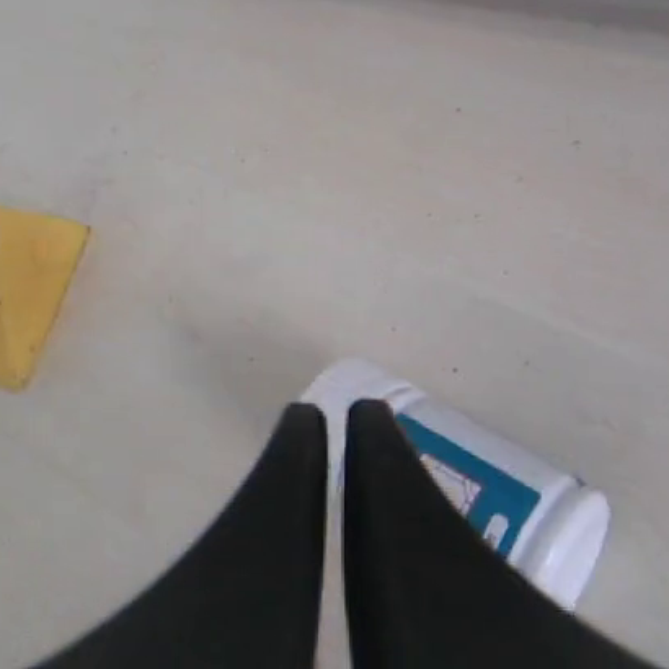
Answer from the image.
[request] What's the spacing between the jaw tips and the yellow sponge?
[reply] 20.8 centimeters
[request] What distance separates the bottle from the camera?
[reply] 16.3 centimeters
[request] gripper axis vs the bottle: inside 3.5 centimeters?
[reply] Nope
